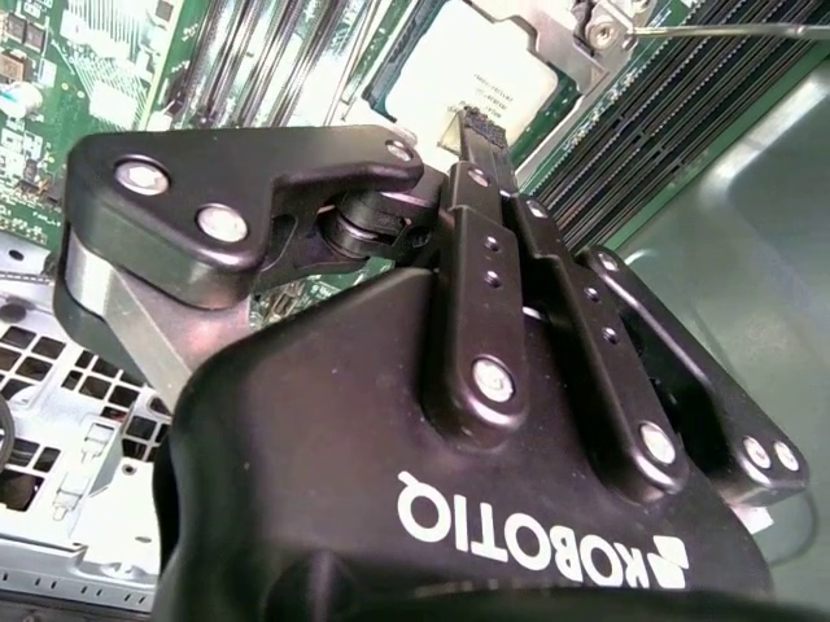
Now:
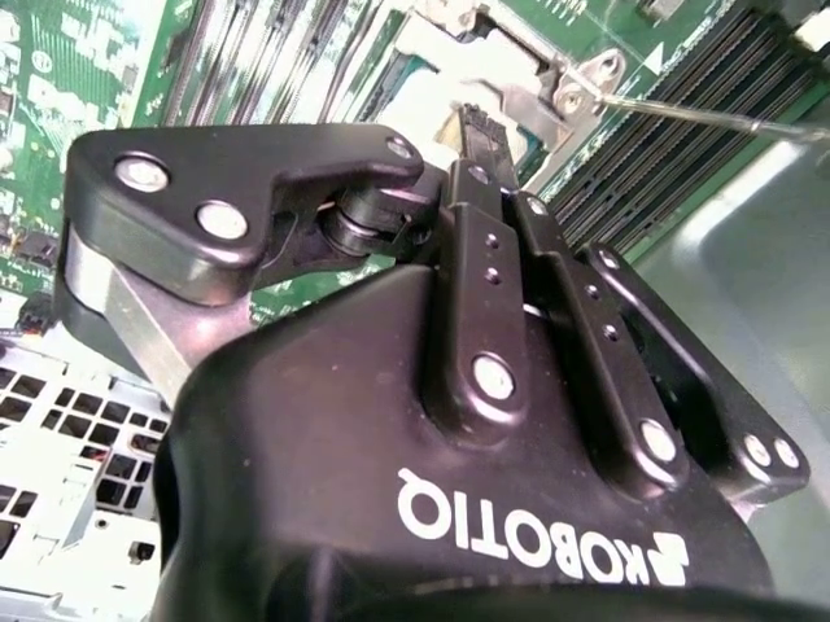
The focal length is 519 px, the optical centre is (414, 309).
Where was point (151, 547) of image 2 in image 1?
hidden
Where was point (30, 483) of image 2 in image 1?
[53, 440]
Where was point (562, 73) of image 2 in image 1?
[594, 4]
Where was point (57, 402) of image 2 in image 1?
[77, 364]
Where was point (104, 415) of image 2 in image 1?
[123, 378]
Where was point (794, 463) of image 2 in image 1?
on the gripper
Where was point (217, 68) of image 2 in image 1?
out of view
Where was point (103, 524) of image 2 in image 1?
[130, 470]
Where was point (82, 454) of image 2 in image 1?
[102, 414]
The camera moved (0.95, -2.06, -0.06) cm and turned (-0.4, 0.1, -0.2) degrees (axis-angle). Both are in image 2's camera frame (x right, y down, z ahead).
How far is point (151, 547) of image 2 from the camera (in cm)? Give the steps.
Match in image 1: hidden, so can't triangulate
Depth by eye ≈ 18.6 cm
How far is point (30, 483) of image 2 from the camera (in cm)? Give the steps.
Match in image 1: (53, 440)
Lens distortion: small
Without the rotation = (53, 440) rotated by (0.4, -0.1, 0.2) degrees = (52, 435)
Shift in y = 435 - 483 = -48 px
Pixels from centre = 435 - 309 = 126 px
Depth = (focal length × move down - pixels from centre × move ahead) / shift = (519 × (-2.06) - 126 × (-0.06)) / (-48) = (-1069.14 - (-7.56)) / (-48) = -1061.58 / (-48) = 22.1 cm
